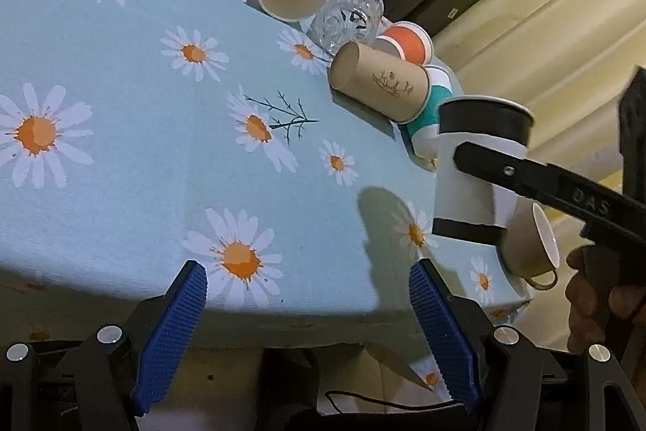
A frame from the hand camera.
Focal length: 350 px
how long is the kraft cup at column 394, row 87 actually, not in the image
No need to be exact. Roughly 10 cm.
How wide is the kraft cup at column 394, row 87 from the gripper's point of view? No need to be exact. The kraft cup at column 394, row 87: about 6 cm.
